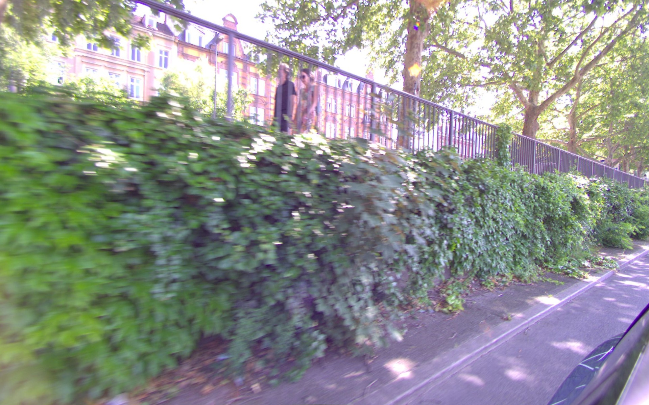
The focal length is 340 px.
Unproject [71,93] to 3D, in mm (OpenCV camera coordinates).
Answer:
(-1699, -690, 2297)

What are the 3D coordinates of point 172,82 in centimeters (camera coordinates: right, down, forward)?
(-104, -79, 237)

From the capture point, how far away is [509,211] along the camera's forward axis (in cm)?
617

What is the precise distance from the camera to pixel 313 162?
2.96 metres

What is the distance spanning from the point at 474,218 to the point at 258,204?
368cm

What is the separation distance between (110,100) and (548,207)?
7.62m

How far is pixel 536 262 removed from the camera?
7009 mm

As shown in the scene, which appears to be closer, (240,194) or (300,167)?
(240,194)

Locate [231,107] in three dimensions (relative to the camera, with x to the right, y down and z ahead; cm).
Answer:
(-80, -79, 302)

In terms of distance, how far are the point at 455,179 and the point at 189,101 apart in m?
3.33

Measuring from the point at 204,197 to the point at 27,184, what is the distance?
3.23ft

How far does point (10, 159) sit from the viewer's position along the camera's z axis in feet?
6.28

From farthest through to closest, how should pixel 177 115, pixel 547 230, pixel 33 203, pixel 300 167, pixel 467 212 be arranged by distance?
1. pixel 547 230
2. pixel 467 212
3. pixel 300 167
4. pixel 177 115
5. pixel 33 203

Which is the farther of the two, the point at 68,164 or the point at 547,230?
the point at 547,230

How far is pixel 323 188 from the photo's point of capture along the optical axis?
3017 mm

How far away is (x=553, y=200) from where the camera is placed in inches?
267

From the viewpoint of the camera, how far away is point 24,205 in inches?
73.7

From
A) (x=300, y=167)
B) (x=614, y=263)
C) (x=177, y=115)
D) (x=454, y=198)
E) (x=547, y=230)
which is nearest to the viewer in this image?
(x=177, y=115)

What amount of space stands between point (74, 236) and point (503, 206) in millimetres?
6155

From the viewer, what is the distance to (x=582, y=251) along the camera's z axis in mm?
8065

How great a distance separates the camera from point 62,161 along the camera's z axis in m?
2.01

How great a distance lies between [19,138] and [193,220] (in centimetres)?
107

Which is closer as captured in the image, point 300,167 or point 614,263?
point 300,167
